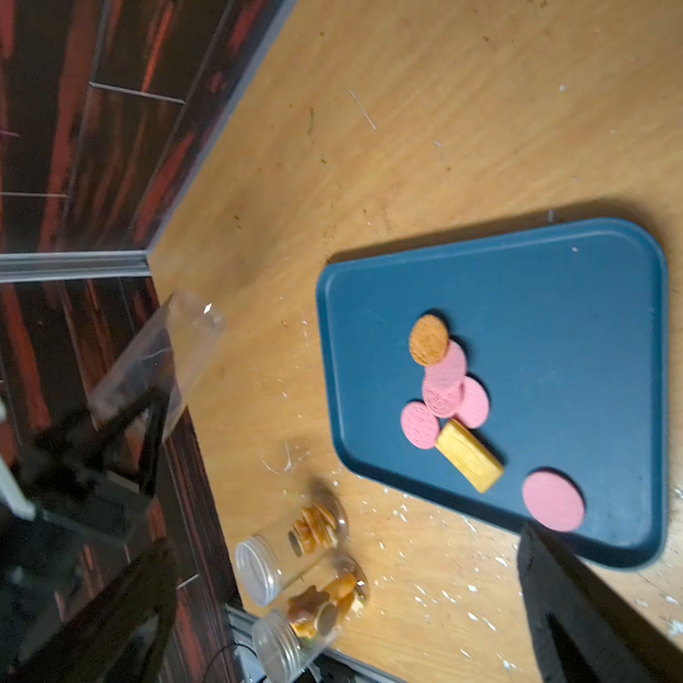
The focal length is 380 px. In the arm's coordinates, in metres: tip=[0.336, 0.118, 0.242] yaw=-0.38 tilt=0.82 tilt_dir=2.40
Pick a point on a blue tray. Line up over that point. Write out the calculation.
Blue tray: pixel (551, 300)
Spot straight below the gripper: (592, 367)
Gap right in the image ≈ -0.029 m
Gap up in the image ≈ 0.040 m
Image right, in the arm's axes = (cos(yaw), sin(yaw)) = (cos(-0.38), sin(-0.38)) = (0.929, -0.371)
Image up, in the arm's axes = (-sin(yaw), cos(yaw)) = (0.371, 0.929)
Move = gap right · image right + gap up · image up = -0.029 · (0.929, -0.371) + 0.040 · (0.371, 0.929) = (-0.012, 0.048) m
Target = tip + move = (0.336, 0.118) + (-0.012, 0.048) = (0.324, 0.166) m
Distance to move = √((-0.012)² + 0.048²) = 0.049 m
Already lined up (within 0.02 m)? 0.049 ≥ 0.02, so no
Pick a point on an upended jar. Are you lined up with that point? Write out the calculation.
Upended jar: pixel (282, 551)
Spot straight below the gripper: (592, 367)
Gap right in the image ≈ -0.252 m
Gap up in the image ≈ -0.233 m
Image right, in the arm's axes = (cos(yaw), sin(yaw)) = (cos(-0.38), sin(-0.38)) = (0.929, -0.371)
Image up, in the arm's axes = (-sin(yaw), cos(yaw)) = (0.371, 0.929)
Move = gap right · image right + gap up · image up = -0.252 · (0.929, -0.371) + (-0.233) · (0.371, 0.929) = (-0.321, -0.123) m
Target = tip + move = (0.336, 0.118) + (-0.321, -0.123) = (0.015, -0.005) m
Distance to move = √((-0.321)² + (-0.123)²) = 0.344 m
Lined up (within 0.02 m)? 0.344 ≥ 0.02, so no
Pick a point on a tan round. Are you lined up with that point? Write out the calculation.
Tan round: pixel (430, 330)
Spot straight below the gripper: (592, 367)
Gap right in the image ≈ -0.121 m
Gap up in the image ≈ 0.008 m
Image right, in the arm's axes = (cos(yaw), sin(yaw)) = (cos(-0.38), sin(-0.38)) = (0.929, -0.371)
Image up, in the arm's axes = (-sin(yaw), cos(yaw)) = (0.371, 0.929)
Move = gap right · image right + gap up · image up = -0.121 · (0.929, -0.371) + 0.008 · (0.371, 0.929) = (-0.109, 0.052) m
Target = tip + move = (0.336, 0.118) + (-0.109, 0.052) = (0.227, 0.170) m
Distance to move = √((-0.109)² + 0.052²) = 0.121 m
Lined up (within 0.02 m)? 0.121 ≥ 0.02, so no
